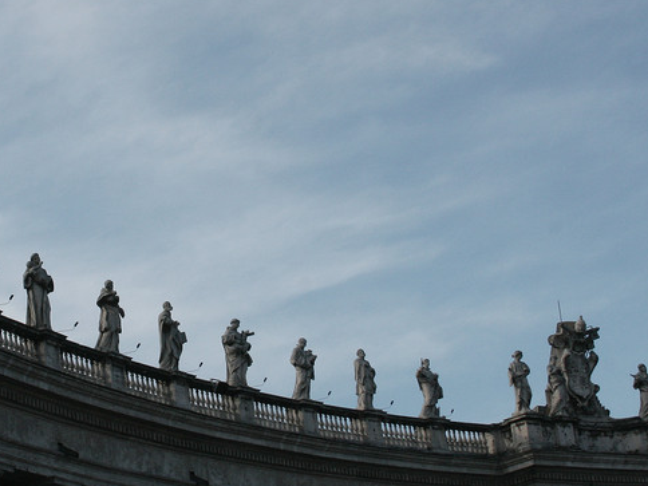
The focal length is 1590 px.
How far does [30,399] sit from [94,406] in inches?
119

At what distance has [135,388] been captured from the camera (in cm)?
5393

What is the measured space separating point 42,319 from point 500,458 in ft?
83.6

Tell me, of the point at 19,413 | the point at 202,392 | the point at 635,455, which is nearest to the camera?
the point at 19,413

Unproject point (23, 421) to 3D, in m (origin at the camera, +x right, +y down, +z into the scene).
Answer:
(-9.05, 5.38, 47.38)

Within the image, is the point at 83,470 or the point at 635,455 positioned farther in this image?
the point at 635,455

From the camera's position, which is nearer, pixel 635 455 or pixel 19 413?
pixel 19 413

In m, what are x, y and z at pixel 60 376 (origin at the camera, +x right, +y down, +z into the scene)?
(-8.07, 4.12, 48.34)

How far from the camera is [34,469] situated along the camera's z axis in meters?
47.2

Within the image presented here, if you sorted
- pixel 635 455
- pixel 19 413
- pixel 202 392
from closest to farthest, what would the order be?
pixel 19 413
pixel 202 392
pixel 635 455

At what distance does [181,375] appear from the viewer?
185 feet

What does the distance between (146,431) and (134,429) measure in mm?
652

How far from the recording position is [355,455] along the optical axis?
6273cm

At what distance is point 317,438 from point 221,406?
4.70 metres

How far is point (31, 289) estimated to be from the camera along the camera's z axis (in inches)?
2036

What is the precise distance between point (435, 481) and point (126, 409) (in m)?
19.4

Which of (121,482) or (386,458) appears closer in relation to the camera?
(121,482)

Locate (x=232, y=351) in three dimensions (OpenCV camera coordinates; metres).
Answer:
(-3.55, 4.20, 61.39)

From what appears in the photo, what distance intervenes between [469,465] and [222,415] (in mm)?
14358

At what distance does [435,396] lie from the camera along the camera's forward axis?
70.1 metres

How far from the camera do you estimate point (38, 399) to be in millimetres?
47897

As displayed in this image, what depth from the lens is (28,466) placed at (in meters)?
46.9

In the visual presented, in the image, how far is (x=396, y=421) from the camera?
66.7 m
